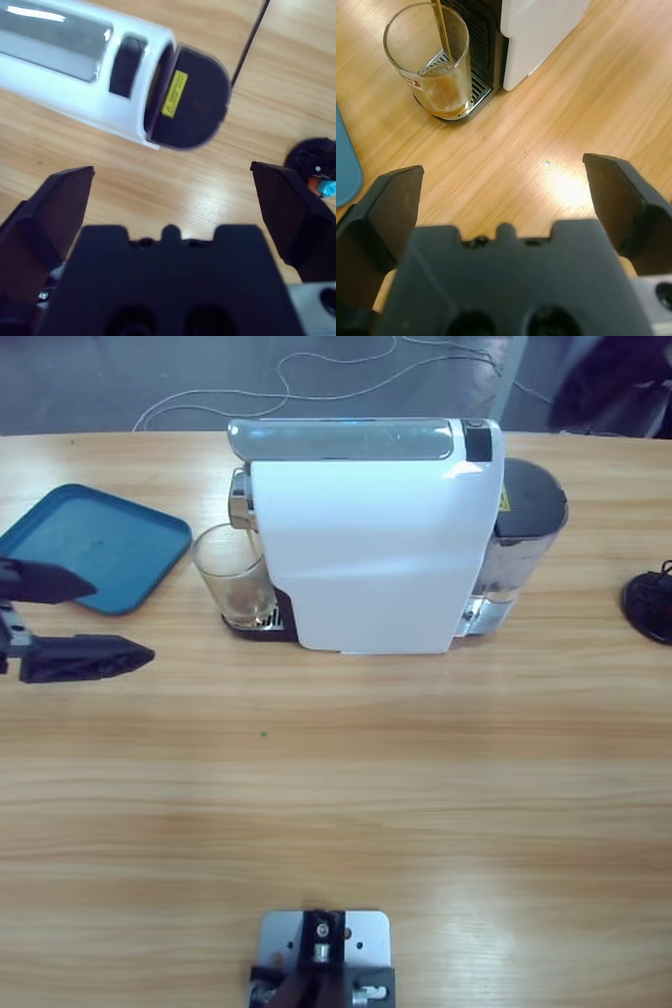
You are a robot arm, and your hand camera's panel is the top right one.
Give the 3D distance separating the point at (510, 52) and the coffee @ (445, 98). In m, please. Format: JSON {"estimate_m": 0.081}
Which is closer to where the photo was taken from, the coffee @ (445, 98) or the point at (569, 10)? Format: JSON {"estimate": "coffee @ (445, 98)"}
Camera distance of the point at (585, 264), in m? Format: JSON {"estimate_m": 0.047}
